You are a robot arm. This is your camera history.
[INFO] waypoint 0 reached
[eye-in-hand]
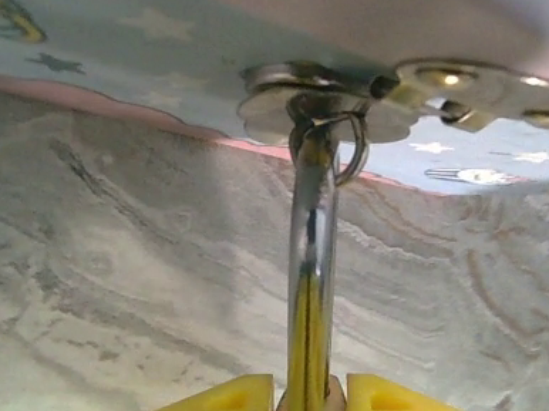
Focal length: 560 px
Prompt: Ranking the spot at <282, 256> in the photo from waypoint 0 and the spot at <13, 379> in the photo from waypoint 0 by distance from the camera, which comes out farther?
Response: the spot at <282, 256> in the photo from waypoint 0

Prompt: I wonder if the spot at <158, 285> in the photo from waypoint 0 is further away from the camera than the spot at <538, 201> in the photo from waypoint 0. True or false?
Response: false

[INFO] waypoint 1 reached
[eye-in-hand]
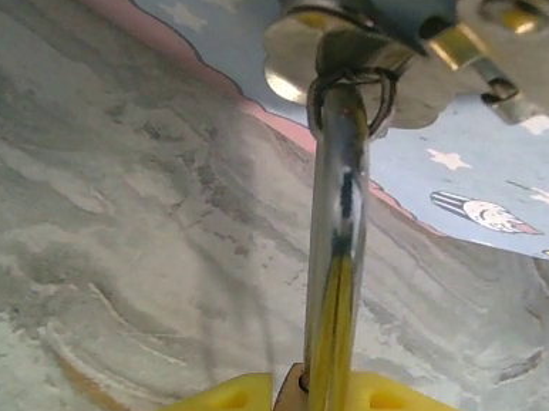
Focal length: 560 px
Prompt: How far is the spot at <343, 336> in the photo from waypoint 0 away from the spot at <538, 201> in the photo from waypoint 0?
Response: 96 mm

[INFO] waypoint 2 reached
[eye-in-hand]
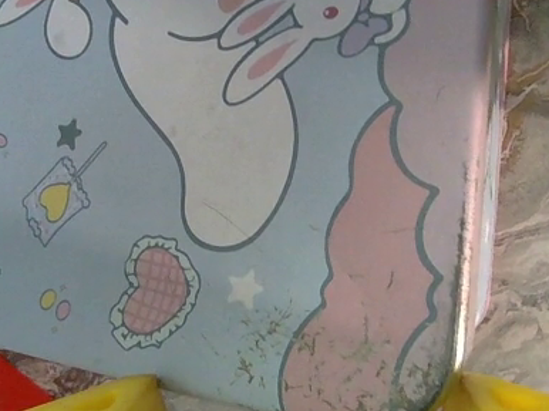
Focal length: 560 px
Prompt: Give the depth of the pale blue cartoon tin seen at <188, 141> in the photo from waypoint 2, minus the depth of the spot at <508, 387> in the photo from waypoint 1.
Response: -88 mm

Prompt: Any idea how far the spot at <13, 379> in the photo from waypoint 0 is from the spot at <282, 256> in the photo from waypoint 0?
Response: 55 mm

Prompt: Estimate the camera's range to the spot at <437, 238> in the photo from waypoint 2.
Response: 80 mm

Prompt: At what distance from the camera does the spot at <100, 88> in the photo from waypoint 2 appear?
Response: 104 mm

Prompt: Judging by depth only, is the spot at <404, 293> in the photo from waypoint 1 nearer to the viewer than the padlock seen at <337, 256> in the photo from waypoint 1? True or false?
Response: false

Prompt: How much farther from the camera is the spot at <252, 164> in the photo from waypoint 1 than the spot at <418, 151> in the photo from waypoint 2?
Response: 26 mm

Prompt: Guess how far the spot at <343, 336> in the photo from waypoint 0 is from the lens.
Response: 130 mm

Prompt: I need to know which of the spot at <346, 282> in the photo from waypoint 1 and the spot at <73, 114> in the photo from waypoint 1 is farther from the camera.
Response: the spot at <73, 114> in the photo from waypoint 1

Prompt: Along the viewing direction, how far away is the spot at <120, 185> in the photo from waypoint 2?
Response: 101 mm

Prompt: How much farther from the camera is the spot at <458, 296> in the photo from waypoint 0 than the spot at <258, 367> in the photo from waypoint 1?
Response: 43 mm

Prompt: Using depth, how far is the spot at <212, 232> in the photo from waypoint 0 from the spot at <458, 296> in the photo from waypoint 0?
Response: 85 mm

